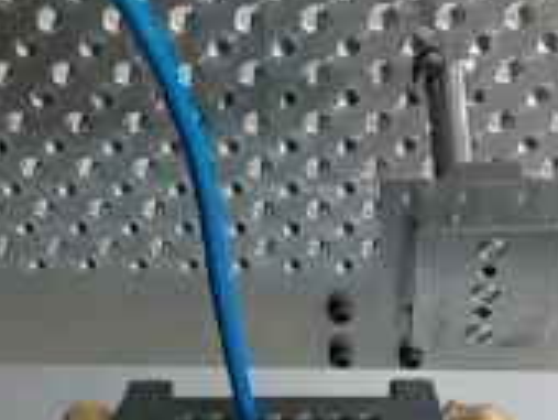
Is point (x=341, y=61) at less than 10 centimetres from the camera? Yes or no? No.
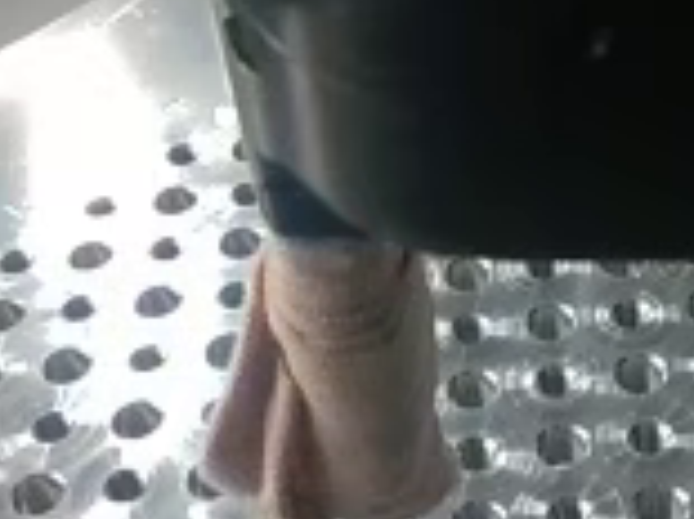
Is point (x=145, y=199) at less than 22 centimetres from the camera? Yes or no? No.
